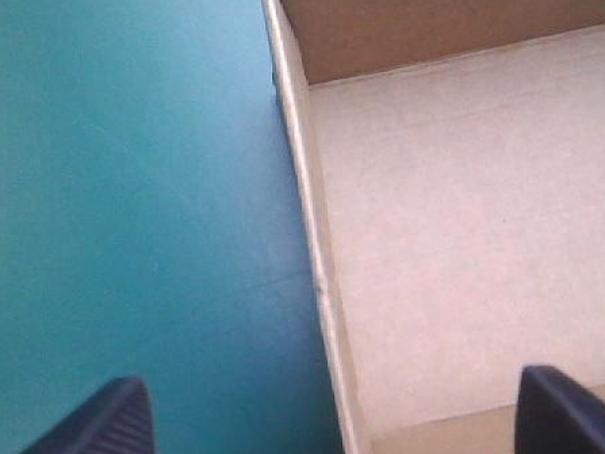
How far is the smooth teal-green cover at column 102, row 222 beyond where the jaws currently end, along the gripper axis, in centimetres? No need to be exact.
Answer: 22
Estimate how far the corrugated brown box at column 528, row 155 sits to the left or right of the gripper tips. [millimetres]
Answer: 103 right
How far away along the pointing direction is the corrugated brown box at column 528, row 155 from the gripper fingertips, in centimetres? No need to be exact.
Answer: 23
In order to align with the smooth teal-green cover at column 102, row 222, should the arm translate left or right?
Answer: left
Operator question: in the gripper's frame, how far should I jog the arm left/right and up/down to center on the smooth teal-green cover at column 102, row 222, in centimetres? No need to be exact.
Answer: 11 left, 4 down
